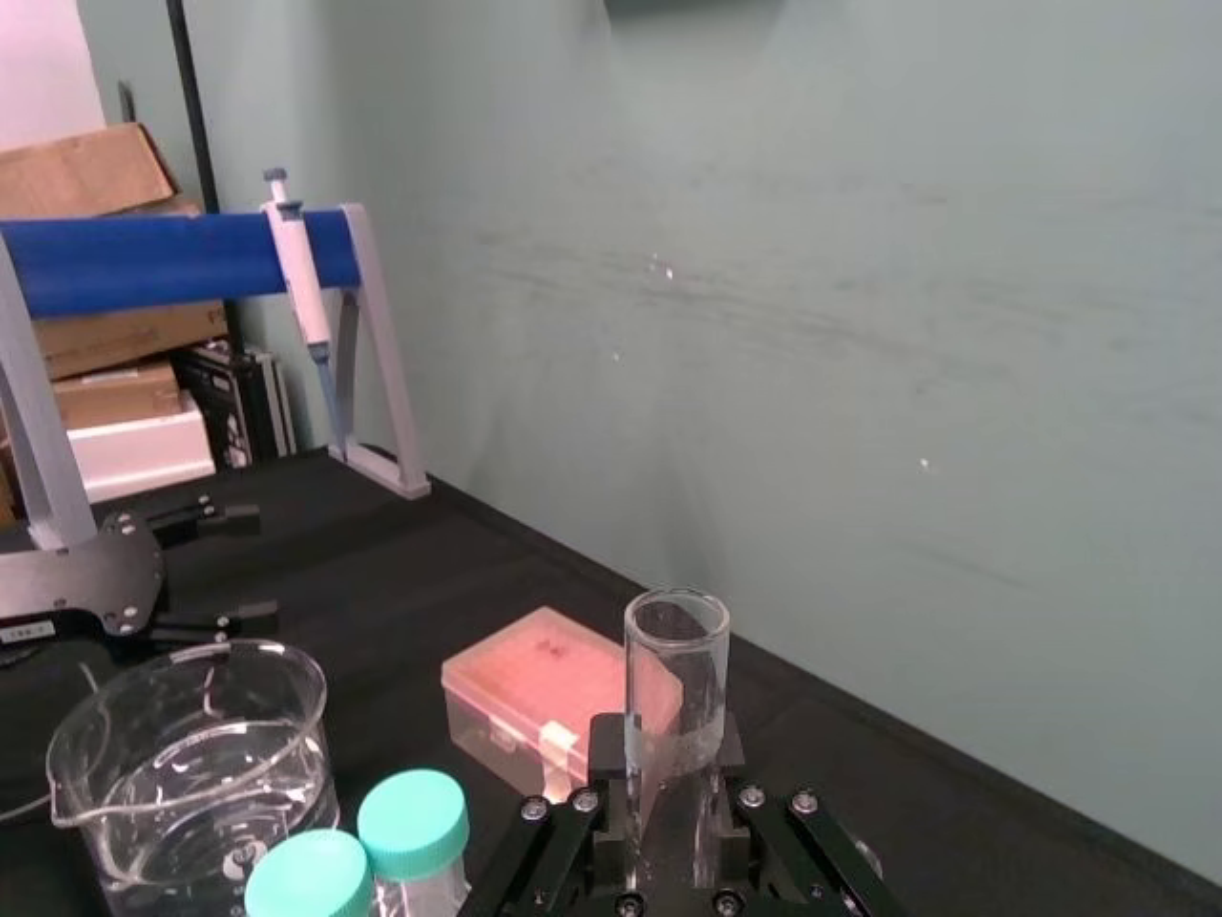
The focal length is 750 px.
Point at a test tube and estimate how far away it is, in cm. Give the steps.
Location: (694, 663)
Endpoints: (625, 740), (720, 740)
Span in pixels = 720 - 625 = 95 px
Actual span ~ 1.8 cm
Distance = focal length * actual span / span in pixels = 750 * 1.8 / 95 = 14.2 cm
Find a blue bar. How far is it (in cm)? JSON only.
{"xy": [90, 266], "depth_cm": 55.2}
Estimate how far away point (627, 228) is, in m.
0.88
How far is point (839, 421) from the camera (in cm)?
75.0
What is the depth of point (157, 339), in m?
1.69
